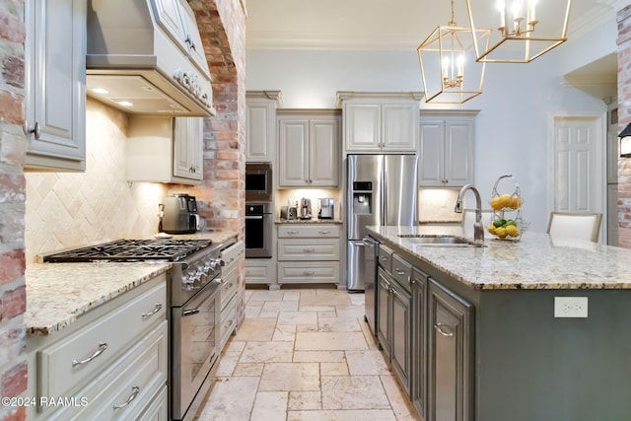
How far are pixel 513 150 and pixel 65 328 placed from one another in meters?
5.91

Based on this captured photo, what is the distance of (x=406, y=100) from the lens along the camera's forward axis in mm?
4742

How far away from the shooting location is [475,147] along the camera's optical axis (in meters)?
5.35

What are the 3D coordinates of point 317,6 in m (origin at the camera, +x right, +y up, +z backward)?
(0.03, 2.54, -4.47)

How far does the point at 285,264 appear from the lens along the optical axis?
4.80 meters

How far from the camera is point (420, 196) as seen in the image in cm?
538

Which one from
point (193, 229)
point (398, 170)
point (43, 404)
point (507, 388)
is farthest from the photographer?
point (398, 170)

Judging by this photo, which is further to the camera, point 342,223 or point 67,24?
point 342,223

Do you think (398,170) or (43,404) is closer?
(43,404)

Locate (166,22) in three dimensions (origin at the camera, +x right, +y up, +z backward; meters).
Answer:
(-0.71, 0.90, -1.71)

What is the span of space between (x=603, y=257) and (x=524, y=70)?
4.79 meters

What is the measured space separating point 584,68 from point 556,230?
3.35 meters

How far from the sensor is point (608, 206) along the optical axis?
5.49 metres

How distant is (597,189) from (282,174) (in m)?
4.82

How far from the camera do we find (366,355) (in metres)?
2.79

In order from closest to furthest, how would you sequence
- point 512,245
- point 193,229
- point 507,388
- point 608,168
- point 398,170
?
point 507,388 < point 512,245 < point 193,229 < point 398,170 < point 608,168

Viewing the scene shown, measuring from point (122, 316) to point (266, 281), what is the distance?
358 centimetres

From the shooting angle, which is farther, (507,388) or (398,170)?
(398,170)

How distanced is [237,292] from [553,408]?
99.6 inches

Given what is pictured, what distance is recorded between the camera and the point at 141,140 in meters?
2.62

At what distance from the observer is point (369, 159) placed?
4629mm

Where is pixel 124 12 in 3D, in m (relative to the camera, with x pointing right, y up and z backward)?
(-0.82, 0.86, -1.55)

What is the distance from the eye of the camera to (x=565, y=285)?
120 cm
